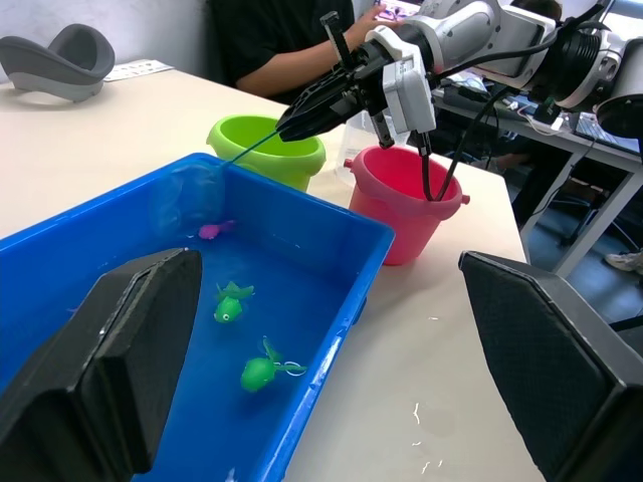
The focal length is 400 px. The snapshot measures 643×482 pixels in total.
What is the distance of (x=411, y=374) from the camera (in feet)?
1.026

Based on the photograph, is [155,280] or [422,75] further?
[422,75]

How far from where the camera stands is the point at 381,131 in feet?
1.090

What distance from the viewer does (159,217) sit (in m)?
0.323

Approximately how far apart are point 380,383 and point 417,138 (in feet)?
0.624

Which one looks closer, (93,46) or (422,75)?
(422,75)

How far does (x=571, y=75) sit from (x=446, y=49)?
0.126 metres

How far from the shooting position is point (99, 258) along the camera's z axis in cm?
28.0

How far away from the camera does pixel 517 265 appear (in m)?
0.085

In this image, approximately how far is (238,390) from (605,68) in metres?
0.401

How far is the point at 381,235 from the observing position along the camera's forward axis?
1.056ft

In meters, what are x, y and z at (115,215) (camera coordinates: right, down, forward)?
(-0.147, -0.017, 0.284)

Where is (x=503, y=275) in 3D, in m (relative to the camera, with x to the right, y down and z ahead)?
(0.039, 0.008, 0.082)

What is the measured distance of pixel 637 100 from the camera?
0.333 meters

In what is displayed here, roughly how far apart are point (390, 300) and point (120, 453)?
330 mm

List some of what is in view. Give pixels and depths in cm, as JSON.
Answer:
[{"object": "person", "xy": [272, 41], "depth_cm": 94.1}]

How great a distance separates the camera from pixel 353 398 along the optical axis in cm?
28.0
